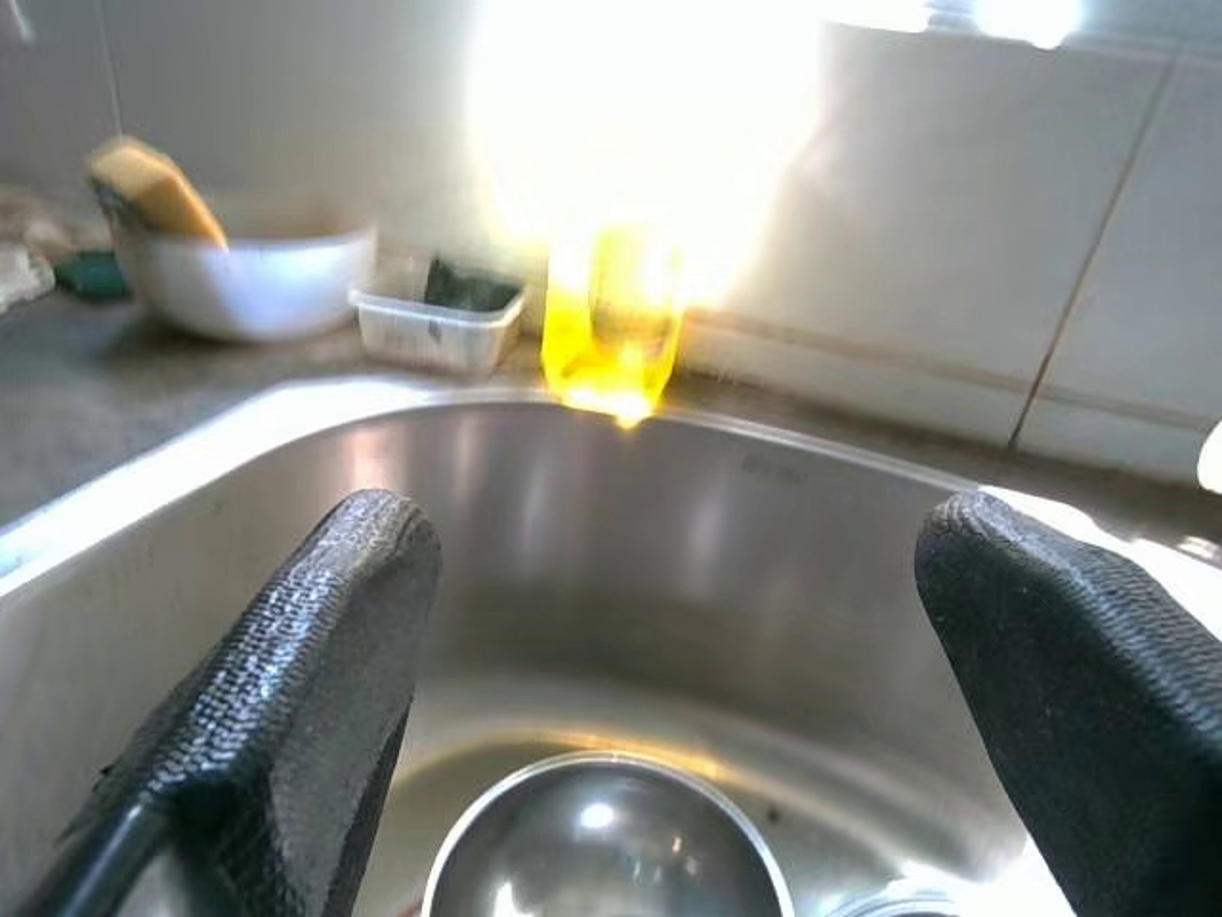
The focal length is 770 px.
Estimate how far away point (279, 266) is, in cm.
38.0
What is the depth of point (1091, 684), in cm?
6.9
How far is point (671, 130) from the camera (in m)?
0.404
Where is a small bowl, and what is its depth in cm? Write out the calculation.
Position in the image: (606, 839)
Opposite edges: (447, 833), (758, 833)
Size in the image = 758 - 447 = 311 px
Actual size ≈ 14.0 cm
Distance = focal length × actual size / size in the image = 770 × 14.0 / 311 = 34.7 cm
